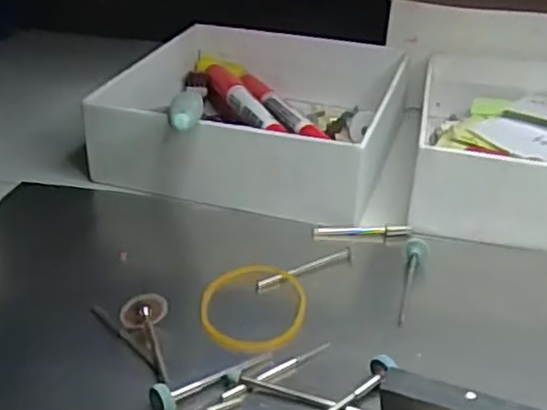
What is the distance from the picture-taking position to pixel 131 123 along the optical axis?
32.1cm

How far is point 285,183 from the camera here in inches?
12.19

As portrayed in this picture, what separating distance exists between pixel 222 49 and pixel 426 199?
0.18 meters

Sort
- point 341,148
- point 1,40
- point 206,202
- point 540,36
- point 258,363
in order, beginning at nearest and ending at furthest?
point 258,363 < point 341,148 < point 206,202 < point 540,36 < point 1,40

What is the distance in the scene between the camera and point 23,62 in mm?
478

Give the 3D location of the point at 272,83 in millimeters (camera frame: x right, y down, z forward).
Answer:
(-1, -72, 422)

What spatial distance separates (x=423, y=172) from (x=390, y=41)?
138 millimetres

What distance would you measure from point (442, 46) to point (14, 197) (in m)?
0.24

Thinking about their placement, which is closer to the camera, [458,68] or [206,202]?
[206,202]

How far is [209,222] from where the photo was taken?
0.33 metres

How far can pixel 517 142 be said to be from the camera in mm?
339

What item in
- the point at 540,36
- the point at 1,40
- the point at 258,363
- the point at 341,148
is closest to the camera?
the point at 258,363

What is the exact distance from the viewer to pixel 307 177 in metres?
0.30

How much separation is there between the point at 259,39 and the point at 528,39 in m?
0.15

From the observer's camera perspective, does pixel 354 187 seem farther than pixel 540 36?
No

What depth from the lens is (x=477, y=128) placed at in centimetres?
34.9

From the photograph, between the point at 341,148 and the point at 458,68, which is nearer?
the point at 341,148

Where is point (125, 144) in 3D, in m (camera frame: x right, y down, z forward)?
(-0.068, -0.028, 0.326)

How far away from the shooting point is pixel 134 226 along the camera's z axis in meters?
0.34

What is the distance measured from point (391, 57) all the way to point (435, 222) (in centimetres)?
13.8

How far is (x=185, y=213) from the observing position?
330 millimetres

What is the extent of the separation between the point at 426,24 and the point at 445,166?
14.0 cm

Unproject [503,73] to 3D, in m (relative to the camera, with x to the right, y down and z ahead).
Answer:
(0.129, -0.074, 0.397)
